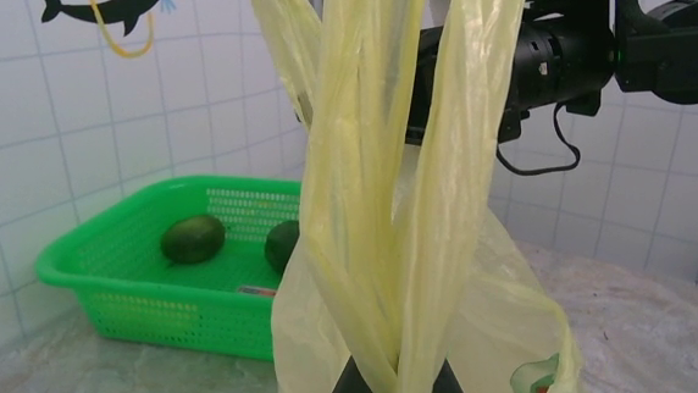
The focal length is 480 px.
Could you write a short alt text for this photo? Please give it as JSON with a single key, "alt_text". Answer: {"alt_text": "A translucent yellow plastic bag held up in front of a plastic basket on a marbled surface, with black robotic equipment behind it."}
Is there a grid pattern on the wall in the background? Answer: Yes, a tile-like grid.
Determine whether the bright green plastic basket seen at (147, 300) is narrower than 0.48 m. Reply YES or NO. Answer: YES
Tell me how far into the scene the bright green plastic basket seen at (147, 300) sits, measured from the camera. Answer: ~0.440 m
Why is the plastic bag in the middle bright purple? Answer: The bag isn't purple; it's a pale, see-through yellow.
